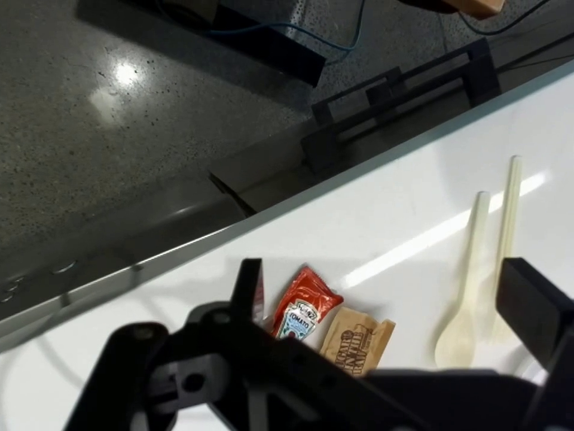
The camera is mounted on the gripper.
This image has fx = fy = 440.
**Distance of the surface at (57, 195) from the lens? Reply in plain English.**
The surface at (57, 195) has a depth from the camera of 111.1 cm.

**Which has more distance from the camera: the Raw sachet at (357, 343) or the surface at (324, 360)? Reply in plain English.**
In this photo, of the surface at (324, 360) and the Raw sachet at (357, 343), the more distant one is the Raw sachet at (357, 343).

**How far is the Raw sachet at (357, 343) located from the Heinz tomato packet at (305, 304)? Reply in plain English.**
Between the Raw sachet at (357, 343) and the Heinz tomato packet at (305, 304), the distance is 5.3 cm.

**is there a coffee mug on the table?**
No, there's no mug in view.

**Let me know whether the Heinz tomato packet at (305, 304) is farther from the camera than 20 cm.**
yes

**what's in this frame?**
A white tabletop with condiment packets, a pale spoon and another thin pale utensil, with black gripper parts in front and a speckled floor beyond the table edge.

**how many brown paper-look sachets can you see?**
There is one.

